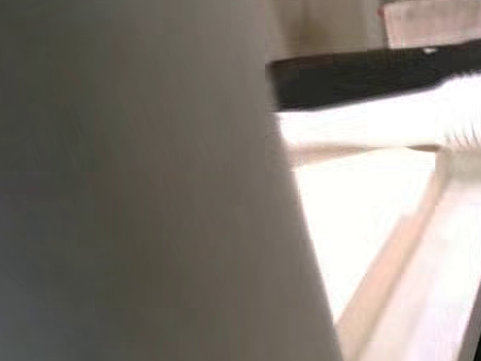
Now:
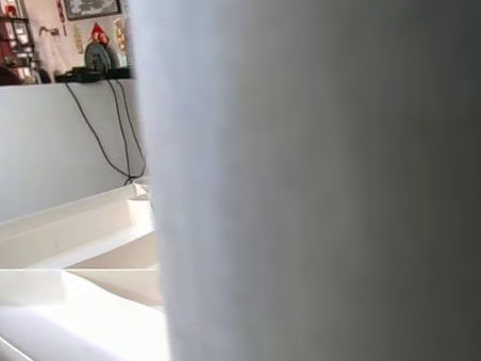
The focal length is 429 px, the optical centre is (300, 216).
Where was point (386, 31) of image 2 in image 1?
out of view
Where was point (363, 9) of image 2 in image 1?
out of view
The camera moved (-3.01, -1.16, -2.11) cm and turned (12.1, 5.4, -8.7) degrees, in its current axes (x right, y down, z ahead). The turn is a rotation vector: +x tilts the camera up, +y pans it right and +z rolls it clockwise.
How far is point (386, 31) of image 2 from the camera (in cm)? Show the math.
In image 1: out of view, so can't triangulate
Depth ≈ 7.2 cm
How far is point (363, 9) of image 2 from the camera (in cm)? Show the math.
In image 1: out of view, so can't triangulate
Depth ≈ 7.2 cm
